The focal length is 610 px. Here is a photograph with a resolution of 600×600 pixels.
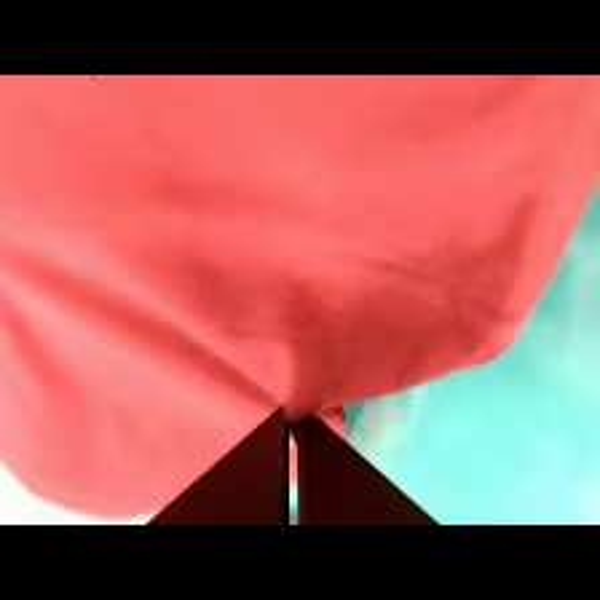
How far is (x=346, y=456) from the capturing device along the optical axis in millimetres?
131

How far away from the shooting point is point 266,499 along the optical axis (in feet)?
0.375

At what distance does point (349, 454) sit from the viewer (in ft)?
0.435

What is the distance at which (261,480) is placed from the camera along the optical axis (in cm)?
12.0

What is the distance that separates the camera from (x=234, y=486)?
11.7 centimetres
